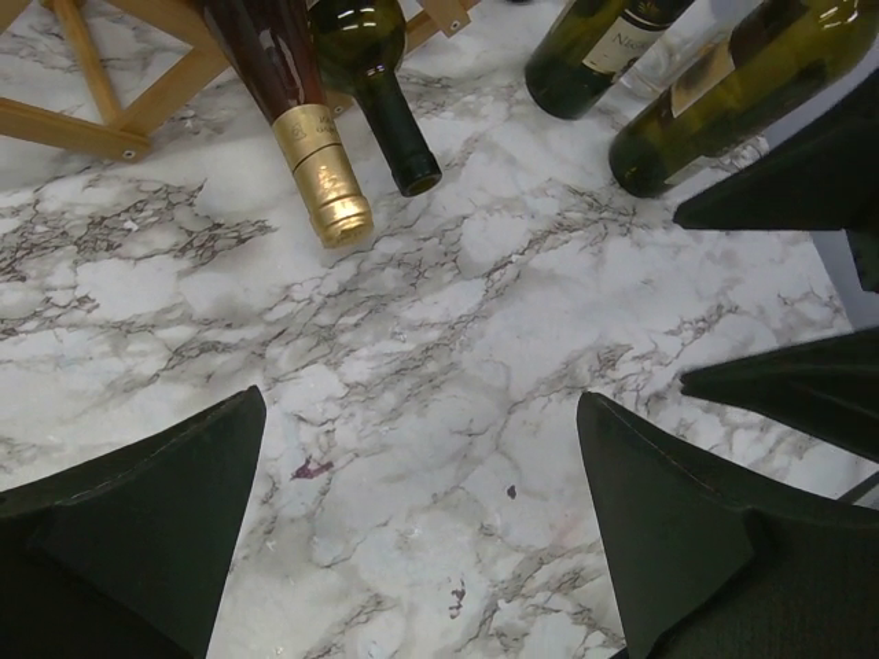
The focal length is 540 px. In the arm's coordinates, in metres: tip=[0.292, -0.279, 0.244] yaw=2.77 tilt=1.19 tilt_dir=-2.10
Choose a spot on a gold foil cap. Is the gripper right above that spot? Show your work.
Gold foil cap: at (306, 133)
Spot straight below the gripper: (310, 457)
Offset right in the image ≈ -0.030 m
Offset up in the image ≈ 0.138 m
Image right, in the arm's axes = (cos(yaw), sin(yaw)) = (cos(2.77), sin(2.77)) = (-0.932, 0.363)
Image up, in the arm's axes = (-sin(yaw), cos(yaw)) = (-0.363, -0.932)
Move = offset right * image right + offset up * image up = -0.030 * (-0.932, 0.363) + 0.138 * (-0.363, -0.932) = (-0.022, -0.140) m
Target = tip + move = (0.292, -0.279) + (-0.022, -0.140) = (0.270, -0.419) m
Length of the move = sqrt((-0.022)^2 + (-0.140)^2) = 0.142 m
Lined up (within 0.02 m)? 0.142 >= 0.02, so no
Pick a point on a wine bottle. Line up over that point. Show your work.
Wine bottle: at (791, 47)
Spot straight below the gripper: (310, 457)
Offset right in the image ≈ 0.269 m
Offset up in the image ≈ 0.258 m
Image right, in the arm's axes = (cos(yaw), sin(yaw)) = (cos(2.77), sin(2.77)) = (-0.932, 0.363)
Image up, in the arm's axes = (-sin(yaw), cos(yaw)) = (-0.363, -0.932)
Move = offset right * image right + offset up * image up = 0.269 * (-0.932, 0.363) + 0.258 * (-0.363, -0.932) = (-0.344, -0.143) m
Target = tip + move = (0.292, -0.279) + (-0.344, -0.143) = (-0.052, -0.422) m
Length of the move = sqrt((-0.344)^2 + (-0.143)^2) = 0.373 m
Lined up before the move (within 0.02 m)? 0.373 >= 0.02, so no
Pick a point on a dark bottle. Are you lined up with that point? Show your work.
Dark bottle: at (599, 37)
Spot straight below the gripper: (310, 457)
Offset right in the image ≈ 0.184 m
Offset up in the image ≈ 0.315 m
Image right, in the arm's axes = (cos(yaw), sin(yaw)) = (cos(2.77), sin(2.77)) = (-0.932, 0.363)
Image up, in the arm's axes = (-sin(yaw), cos(yaw)) = (-0.363, -0.932)
Move = offset right * image right + offset up * image up = 0.184 * (-0.932, 0.363) + 0.315 * (-0.363, -0.932) = (-0.286, -0.227) m
Target = tip + move = (0.292, -0.279) + (-0.286, -0.227) = (0.006, -0.506) m
Length of the move = sqrt((-0.286)^2 + (-0.227)^2) = 0.365 m
Lined up (within 0.02 m)? 0.365 >= 0.02, so no
